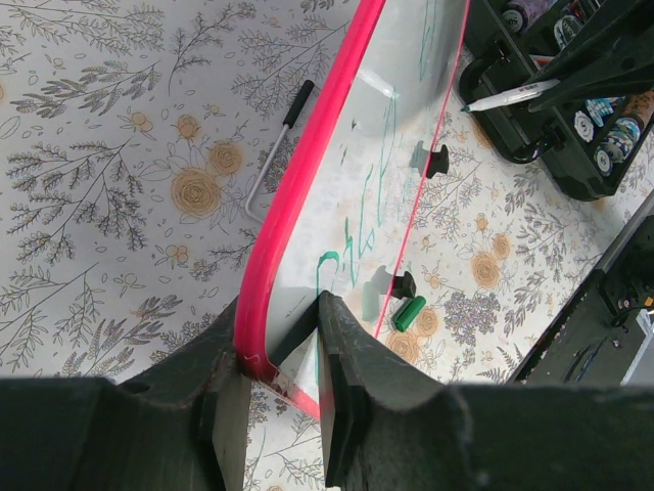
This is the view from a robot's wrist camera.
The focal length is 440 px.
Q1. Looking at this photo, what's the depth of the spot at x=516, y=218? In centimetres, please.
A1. 54.3 centimetres

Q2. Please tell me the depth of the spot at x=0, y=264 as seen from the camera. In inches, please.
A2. 10.6 inches

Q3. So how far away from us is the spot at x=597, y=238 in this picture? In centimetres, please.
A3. 62.3 centimetres

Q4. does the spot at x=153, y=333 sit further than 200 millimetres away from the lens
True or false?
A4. True

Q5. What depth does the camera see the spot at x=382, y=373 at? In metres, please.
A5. 0.082 metres

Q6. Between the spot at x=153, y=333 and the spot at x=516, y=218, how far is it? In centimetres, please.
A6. 43.3 centimetres

